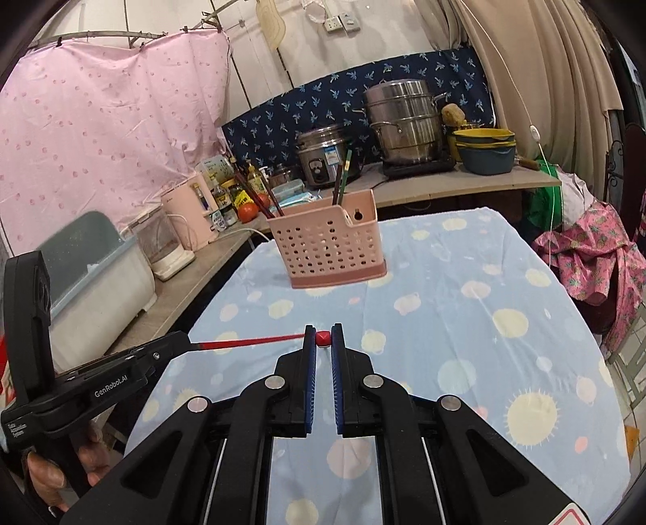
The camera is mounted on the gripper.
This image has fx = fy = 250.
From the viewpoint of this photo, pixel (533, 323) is 9.3 in away.
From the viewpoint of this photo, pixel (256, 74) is 42.0 in away.
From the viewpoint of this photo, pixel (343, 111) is 41.0 in away.
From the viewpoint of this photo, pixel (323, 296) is 17.0 in away.
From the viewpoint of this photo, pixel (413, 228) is 21.5 in away.
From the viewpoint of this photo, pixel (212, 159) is 46.3 in away.
